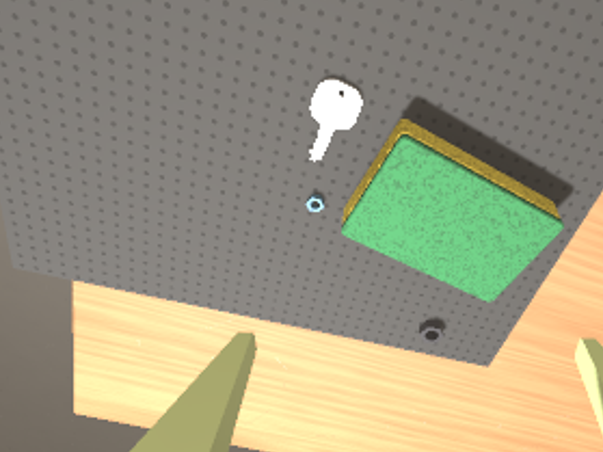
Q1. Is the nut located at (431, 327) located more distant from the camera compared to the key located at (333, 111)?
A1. Yep.

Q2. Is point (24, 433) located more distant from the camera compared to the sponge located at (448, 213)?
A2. Yep.

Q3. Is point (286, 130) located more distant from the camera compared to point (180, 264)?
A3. Nope.

